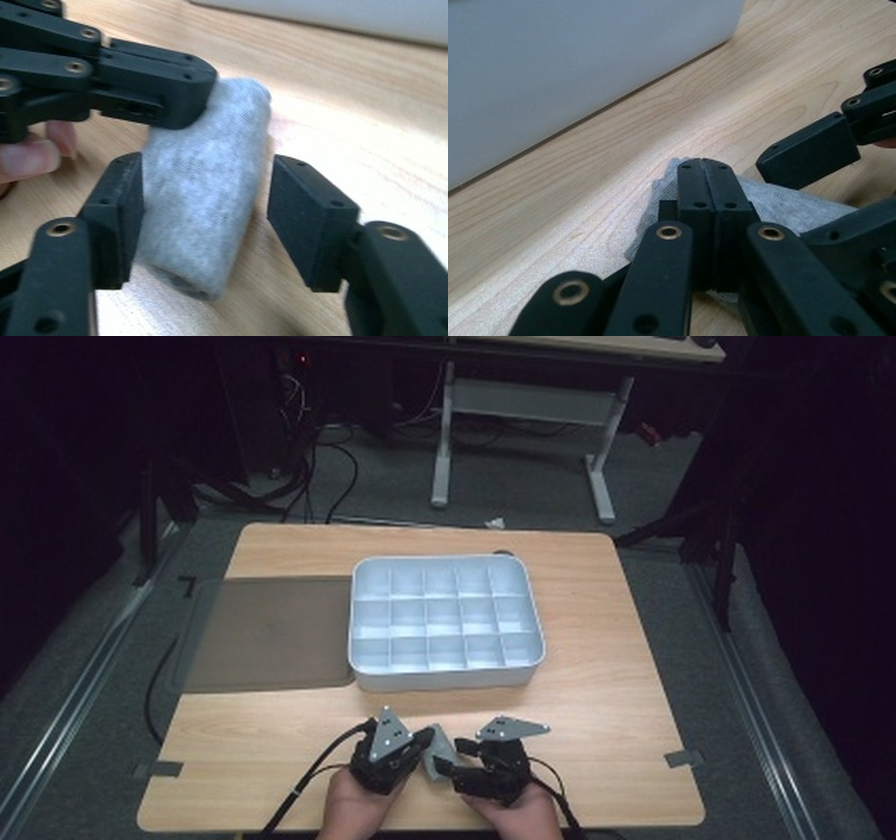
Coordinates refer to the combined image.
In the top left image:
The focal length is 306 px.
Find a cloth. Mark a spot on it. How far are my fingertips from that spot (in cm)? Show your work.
Where the fingertips would meet: at (205, 185), depth ≈ 11.2 cm
Cloth: at (215, 161), depth ≈ 9.1 cm
Ahead = object depth - fingertip depth = 9.1 - 11.2 = -2.1 cm
Right of the fingertips ≈ 0.1 cm
Down from the fingertips ≈ -0.8 cm
Distance = sqrt(ahead^2 + right^2 + down^2) = sqrt((-2.1)^2 + 0.1^2 + (-0.8)^2) = 2.2 cm
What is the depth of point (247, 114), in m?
0.10
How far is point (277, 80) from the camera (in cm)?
15.2
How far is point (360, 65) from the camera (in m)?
0.14
